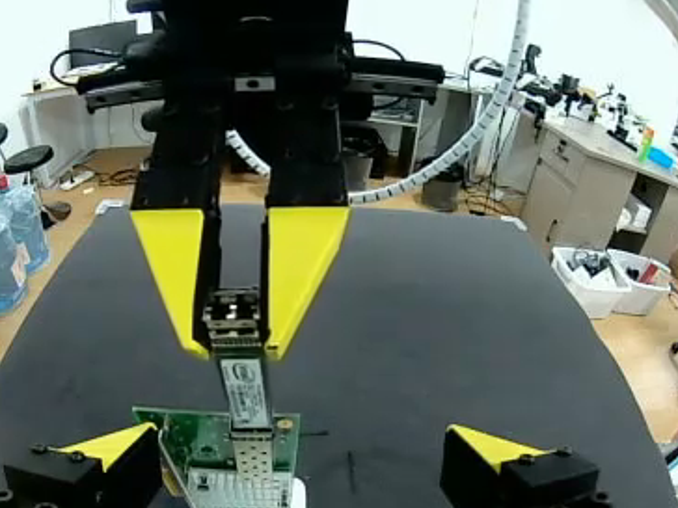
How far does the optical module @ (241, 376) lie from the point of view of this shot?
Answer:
112 mm
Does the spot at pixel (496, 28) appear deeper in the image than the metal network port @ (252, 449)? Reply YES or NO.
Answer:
YES
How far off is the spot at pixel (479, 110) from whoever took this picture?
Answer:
2345 mm
